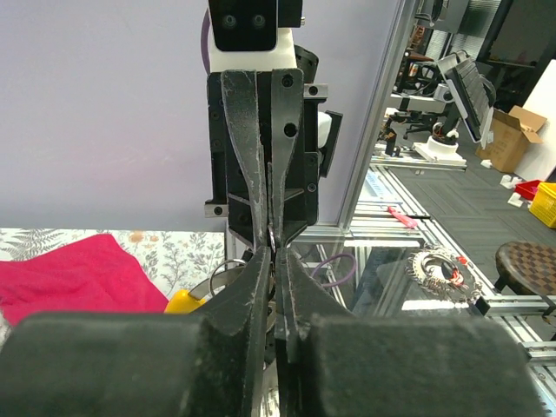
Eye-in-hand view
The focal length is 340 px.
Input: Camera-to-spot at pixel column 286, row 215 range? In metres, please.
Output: ~0.220 m
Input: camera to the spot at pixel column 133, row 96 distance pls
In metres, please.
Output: ~0.647 m
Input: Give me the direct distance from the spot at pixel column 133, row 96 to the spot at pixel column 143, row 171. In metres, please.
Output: ~0.160 m
